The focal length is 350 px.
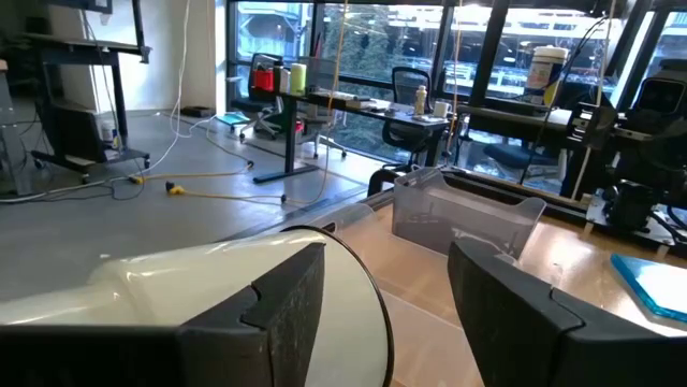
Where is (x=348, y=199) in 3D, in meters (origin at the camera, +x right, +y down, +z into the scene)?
(0.017, 0.021, 2.992)

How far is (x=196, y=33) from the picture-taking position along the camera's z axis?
434.3 cm

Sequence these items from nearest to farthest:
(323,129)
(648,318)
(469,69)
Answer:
(648,318) → (469,69) → (323,129)

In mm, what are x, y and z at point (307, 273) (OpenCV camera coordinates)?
(-9, 18, 80)

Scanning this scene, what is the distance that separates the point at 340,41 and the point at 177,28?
2.143 metres

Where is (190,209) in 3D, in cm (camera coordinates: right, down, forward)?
(-112.6, 8.7, 250.2)

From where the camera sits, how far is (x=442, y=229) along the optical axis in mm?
491

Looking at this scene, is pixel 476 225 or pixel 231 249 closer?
pixel 231 249

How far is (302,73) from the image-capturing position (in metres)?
2.539

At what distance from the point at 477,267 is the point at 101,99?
12.590 ft

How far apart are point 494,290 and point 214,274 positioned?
0.103 metres

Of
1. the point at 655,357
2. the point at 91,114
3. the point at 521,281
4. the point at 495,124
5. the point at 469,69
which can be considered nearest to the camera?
the point at 655,357

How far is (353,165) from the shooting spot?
390.6 cm

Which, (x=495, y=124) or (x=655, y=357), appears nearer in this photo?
(x=655, y=357)

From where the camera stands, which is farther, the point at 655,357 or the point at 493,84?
the point at 493,84

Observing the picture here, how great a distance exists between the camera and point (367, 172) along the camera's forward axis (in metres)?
3.717

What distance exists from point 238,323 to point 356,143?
4.151 meters

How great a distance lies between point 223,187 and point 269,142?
4.728 feet

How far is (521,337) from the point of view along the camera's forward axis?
0.068 metres

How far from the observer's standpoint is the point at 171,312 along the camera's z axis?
11.6 cm

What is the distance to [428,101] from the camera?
9.157ft

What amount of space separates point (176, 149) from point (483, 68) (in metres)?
3.297

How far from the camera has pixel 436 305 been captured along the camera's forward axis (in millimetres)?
389
